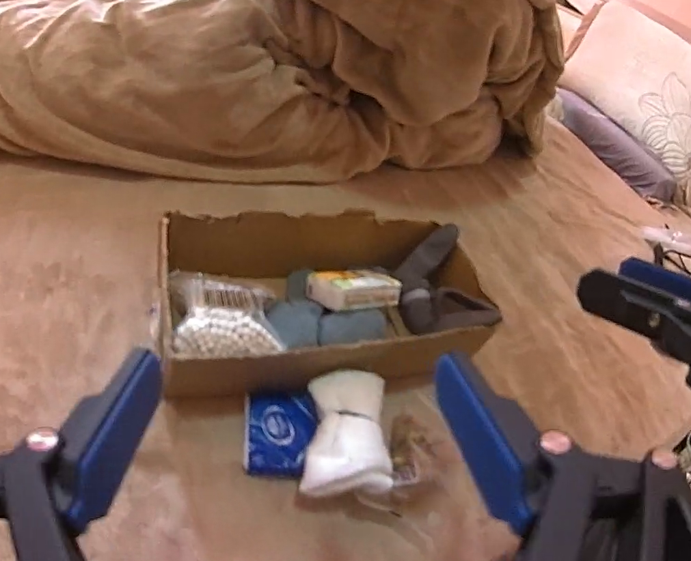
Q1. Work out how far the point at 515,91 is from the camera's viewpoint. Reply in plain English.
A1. 55.3 centimeters, roughly.

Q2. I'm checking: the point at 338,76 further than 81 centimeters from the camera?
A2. no

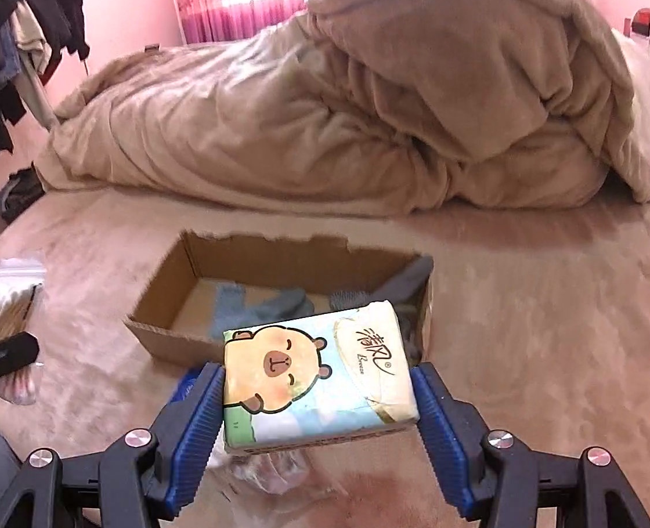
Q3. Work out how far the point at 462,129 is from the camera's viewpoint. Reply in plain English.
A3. 37.4 centimeters, roughly.

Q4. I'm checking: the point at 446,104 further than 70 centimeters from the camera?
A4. no

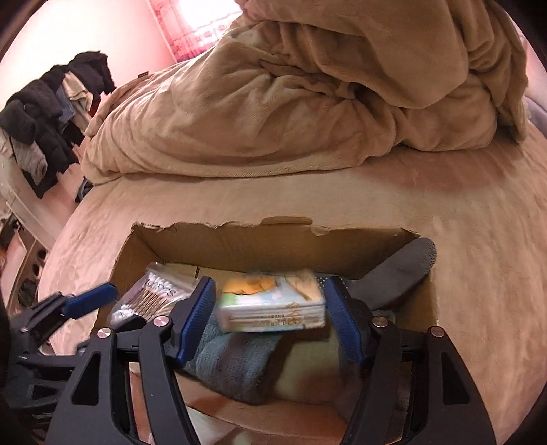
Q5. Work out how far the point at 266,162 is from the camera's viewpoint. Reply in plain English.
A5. 29.5 centimeters, roughly.

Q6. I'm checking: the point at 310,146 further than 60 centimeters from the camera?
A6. no

